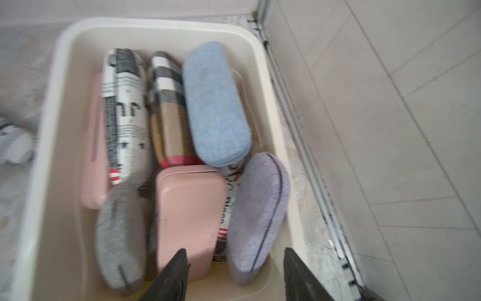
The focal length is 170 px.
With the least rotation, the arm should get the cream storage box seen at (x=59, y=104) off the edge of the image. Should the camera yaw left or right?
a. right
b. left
a
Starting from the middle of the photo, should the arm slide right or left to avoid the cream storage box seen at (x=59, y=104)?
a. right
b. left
a
